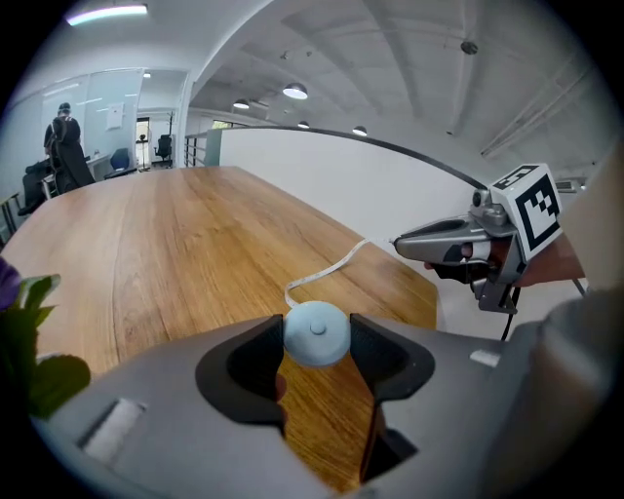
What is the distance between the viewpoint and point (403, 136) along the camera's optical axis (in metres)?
4.053

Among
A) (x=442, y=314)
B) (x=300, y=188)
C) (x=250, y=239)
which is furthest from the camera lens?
(x=300, y=188)

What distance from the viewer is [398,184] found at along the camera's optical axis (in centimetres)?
29.0

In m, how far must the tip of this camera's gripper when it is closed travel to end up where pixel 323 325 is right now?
0.014

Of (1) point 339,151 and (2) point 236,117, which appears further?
(2) point 236,117

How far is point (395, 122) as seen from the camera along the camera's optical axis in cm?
398.2

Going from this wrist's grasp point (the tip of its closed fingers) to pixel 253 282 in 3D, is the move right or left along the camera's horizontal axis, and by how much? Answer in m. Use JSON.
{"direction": "left", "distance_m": 0.084}

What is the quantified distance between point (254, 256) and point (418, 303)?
0.287 m

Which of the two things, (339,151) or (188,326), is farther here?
(339,151)

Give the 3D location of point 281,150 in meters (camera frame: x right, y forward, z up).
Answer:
(-0.122, 0.479, 0.348)

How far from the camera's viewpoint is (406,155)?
25.8cm

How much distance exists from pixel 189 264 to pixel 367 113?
6854 millimetres

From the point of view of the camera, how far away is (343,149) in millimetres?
342

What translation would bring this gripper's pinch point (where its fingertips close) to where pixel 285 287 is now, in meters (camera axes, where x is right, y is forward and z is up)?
(-0.045, 0.070, -0.001)

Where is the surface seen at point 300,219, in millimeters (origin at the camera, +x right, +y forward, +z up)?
(-34, 356, 63)

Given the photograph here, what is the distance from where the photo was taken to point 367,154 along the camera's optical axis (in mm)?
311

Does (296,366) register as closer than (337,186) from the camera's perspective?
Yes

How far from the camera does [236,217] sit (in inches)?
11.10

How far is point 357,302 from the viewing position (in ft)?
0.628

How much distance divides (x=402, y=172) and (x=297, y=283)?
0.311 metres

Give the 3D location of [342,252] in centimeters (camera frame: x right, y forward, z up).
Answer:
(5.6, 28.6, -1.5)

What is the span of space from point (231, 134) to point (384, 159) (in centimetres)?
90.0

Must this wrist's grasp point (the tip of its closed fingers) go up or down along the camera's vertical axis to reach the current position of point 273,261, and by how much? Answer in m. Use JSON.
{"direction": "up", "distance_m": 0.029}

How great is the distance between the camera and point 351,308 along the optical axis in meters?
0.181

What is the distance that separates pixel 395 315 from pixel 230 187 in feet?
1.756

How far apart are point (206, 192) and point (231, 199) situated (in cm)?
8.8

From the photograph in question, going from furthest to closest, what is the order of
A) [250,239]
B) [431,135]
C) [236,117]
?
[236,117] > [431,135] > [250,239]
